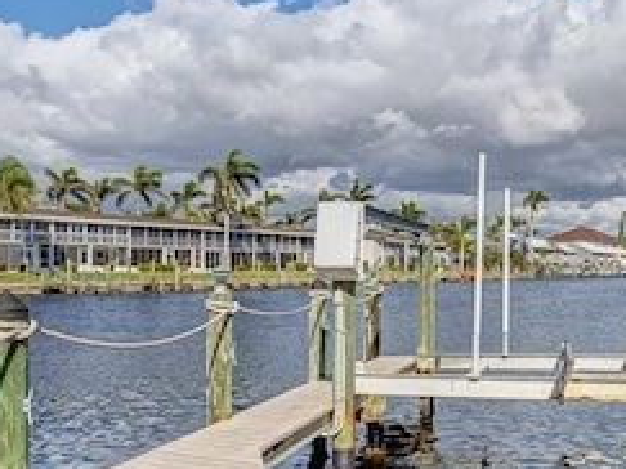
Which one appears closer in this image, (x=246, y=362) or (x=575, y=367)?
(x=575, y=367)

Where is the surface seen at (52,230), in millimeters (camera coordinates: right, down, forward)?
(-21596, -39, 77493)

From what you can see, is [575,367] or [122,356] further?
[122,356]

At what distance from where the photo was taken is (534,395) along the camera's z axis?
7.71 metres

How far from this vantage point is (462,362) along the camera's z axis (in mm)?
11895

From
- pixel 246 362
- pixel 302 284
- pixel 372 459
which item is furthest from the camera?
pixel 302 284

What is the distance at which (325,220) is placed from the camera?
7963mm

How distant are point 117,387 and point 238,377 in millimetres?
3037

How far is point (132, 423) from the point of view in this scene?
554 inches

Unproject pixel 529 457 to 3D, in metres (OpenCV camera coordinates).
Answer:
(2.67, 2.78, 9.84)

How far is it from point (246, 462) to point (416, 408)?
6.76 metres

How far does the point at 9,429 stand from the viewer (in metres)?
5.78

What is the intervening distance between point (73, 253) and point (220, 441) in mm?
74327

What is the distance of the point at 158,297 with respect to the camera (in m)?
60.7

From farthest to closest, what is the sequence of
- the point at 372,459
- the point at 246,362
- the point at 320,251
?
1. the point at 246,362
2. the point at 372,459
3. the point at 320,251

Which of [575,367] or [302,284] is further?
[302,284]

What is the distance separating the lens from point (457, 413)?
1297cm

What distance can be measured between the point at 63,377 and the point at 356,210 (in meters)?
13.6

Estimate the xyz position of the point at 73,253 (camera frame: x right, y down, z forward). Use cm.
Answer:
(-2050, 200, 7944)

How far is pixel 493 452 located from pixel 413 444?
1.18 metres

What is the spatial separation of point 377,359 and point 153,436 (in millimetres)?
3518

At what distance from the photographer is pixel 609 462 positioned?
9323 mm

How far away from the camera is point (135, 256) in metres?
83.4
